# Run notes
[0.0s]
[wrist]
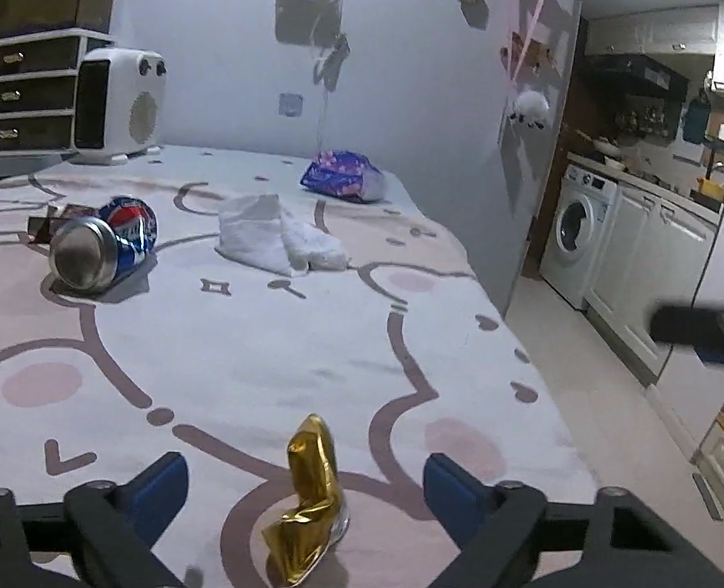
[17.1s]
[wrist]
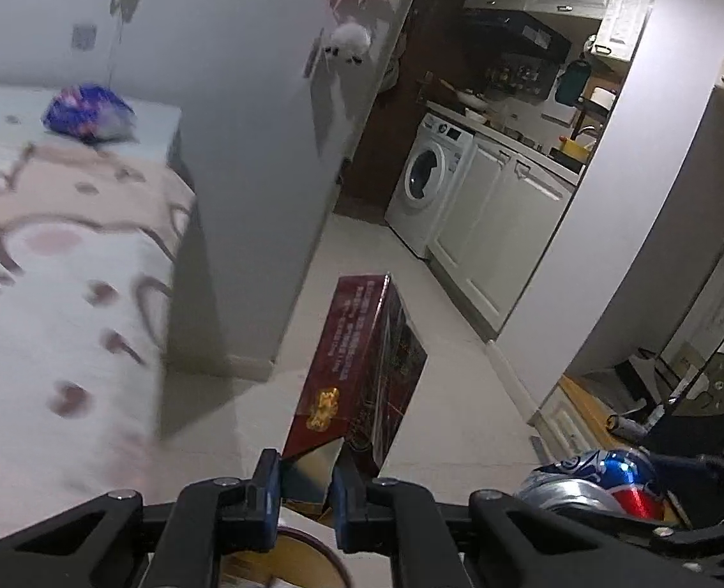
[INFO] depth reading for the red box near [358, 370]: 137 mm
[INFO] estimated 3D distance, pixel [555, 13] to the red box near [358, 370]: 2680 mm
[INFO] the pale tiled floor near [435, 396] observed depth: 1706 mm
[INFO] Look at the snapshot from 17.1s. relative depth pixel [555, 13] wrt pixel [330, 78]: 1038 mm
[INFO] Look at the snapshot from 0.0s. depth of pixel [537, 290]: 2976 mm
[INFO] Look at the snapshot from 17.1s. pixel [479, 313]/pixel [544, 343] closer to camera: pixel [544, 343]
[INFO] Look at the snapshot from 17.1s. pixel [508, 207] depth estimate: 2206 mm
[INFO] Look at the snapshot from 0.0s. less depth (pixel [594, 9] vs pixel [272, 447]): pixel [272, 447]
